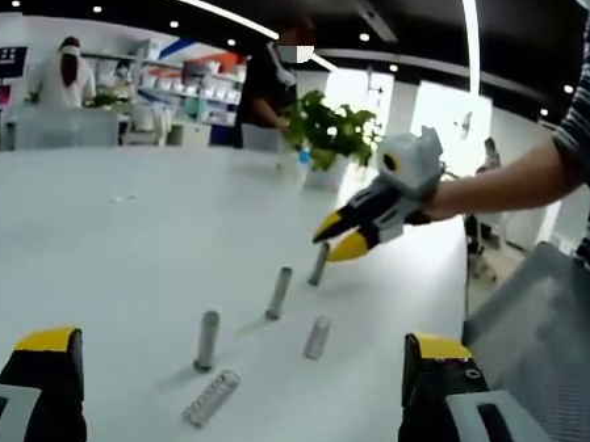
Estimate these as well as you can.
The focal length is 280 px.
Say whether the point at (x=138, y=134) is located less than 2 m from the camera that shot this.
A: Yes
B: No
B
How far does the point at (x=352, y=49) lie from the point of view of this shot?
A: 2.41 m
B: 4.49 m
B
Roughly how far is the point at (x=338, y=47) from the point at (x=392, y=17) in the actual scene?
A: 1.54 m
B: 0.96 m
A
Can you tell how far the point at (x=338, y=47) is from the camera?
A: 13.14 m
B: 7.75 m
C: 4.57 m
C
Which is further into the scene, the point at (x=179, y=244) or the point at (x=392, y=17)?
A: the point at (x=179, y=244)
B: the point at (x=392, y=17)
B
Could you tell me how far apart the point at (x=90, y=15) and the point at (x=138, y=134) really are?
A: 1.60 m
B: 3.14 m
B
